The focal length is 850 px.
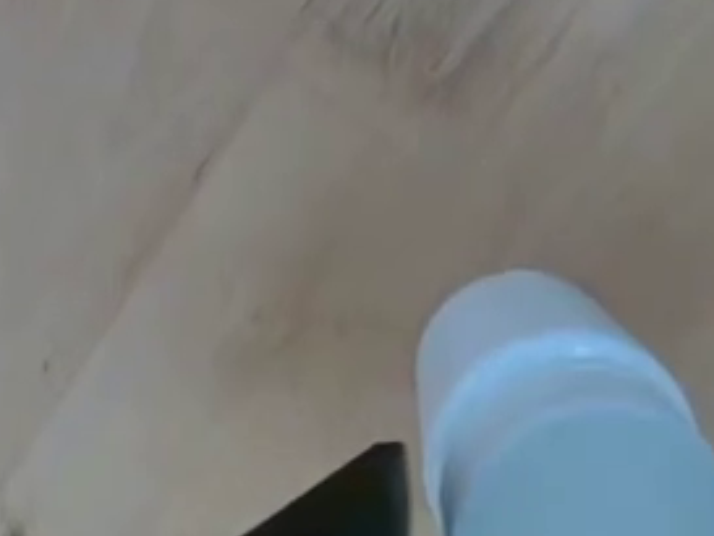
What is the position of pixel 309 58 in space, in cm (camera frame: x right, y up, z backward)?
(-0.8, 3.7, -15.8)

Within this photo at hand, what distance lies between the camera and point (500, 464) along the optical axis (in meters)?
0.10

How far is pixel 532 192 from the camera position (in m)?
0.16

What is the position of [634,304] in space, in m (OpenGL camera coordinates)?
(0.055, -0.007, -0.162)

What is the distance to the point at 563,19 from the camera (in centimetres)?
15.5

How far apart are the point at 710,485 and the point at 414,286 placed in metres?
0.08

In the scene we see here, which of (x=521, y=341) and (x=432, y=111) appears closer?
(x=521, y=341)

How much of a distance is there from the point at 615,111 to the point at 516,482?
0.09 meters

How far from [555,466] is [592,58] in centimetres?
9.0

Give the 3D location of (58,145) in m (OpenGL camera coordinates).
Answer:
(-0.052, 0.021, -0.163)

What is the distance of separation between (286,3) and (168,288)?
0.184 ft

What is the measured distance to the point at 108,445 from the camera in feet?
0.56

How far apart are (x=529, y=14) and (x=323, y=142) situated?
0.04 m

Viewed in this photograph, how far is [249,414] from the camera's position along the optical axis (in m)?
0.17

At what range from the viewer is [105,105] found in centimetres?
16.1

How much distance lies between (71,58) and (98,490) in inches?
3.17

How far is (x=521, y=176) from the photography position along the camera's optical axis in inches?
6.29

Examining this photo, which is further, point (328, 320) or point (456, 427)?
point (328, 320)

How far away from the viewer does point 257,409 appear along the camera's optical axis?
16.9 centimetres

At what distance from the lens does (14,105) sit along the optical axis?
0.16 m

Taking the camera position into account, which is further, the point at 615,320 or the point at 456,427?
the point at 615,320
